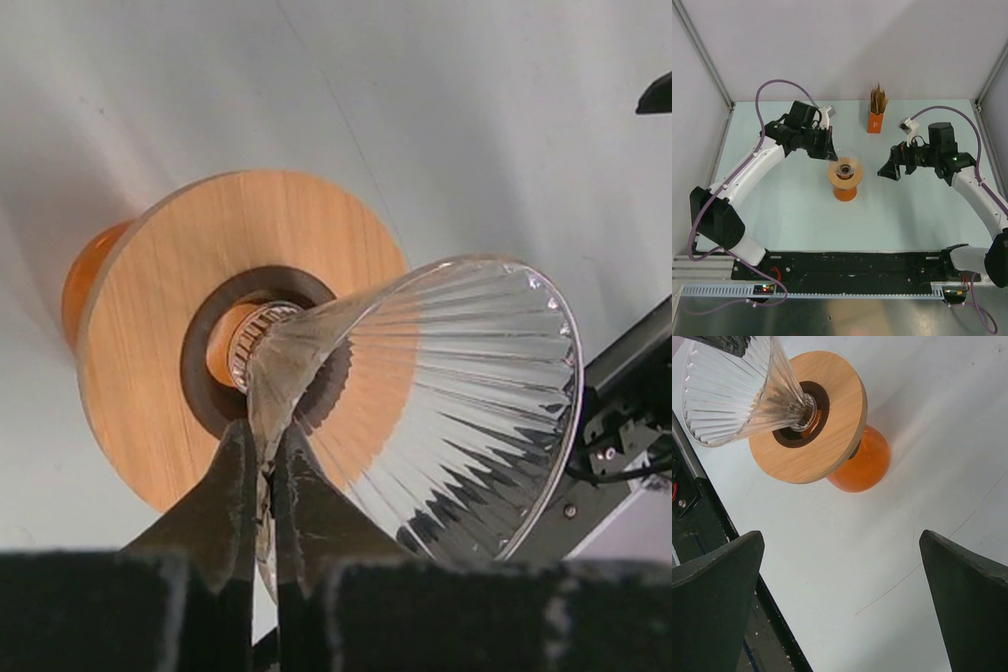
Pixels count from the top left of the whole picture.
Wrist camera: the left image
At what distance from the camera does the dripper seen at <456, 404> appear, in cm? About 20.0 centimetres.
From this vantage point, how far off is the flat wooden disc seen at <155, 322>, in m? 0.191 metres.
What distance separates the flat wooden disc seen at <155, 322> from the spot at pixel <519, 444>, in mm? ~111 millimetres
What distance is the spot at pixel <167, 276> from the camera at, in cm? That's 19.0 centimetres.
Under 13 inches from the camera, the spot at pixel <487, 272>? yes
